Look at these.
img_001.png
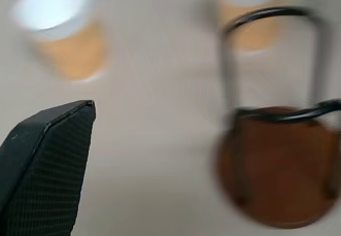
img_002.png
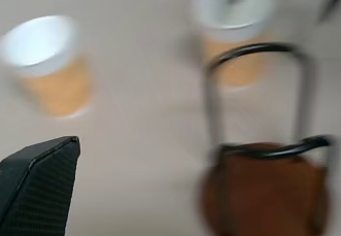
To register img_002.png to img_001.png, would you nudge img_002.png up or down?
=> Up.
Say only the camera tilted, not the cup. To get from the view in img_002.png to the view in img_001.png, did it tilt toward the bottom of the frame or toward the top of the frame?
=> Toward the bottom of the frame.
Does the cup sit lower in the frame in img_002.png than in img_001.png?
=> Yes.
